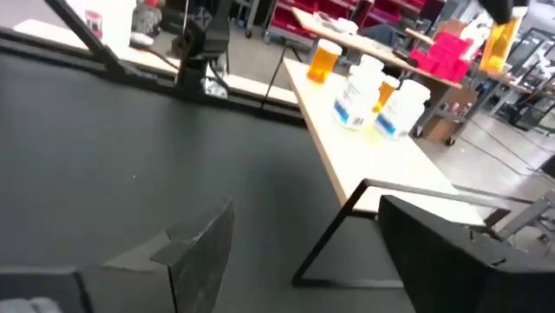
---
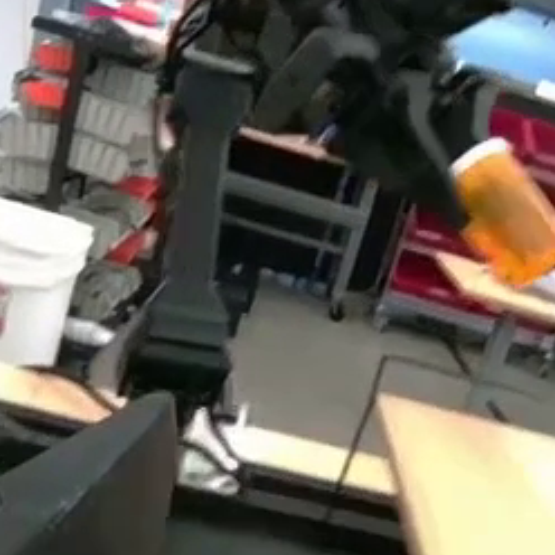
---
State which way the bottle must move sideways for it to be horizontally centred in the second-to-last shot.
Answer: left
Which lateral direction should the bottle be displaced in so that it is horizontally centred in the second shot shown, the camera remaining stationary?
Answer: left
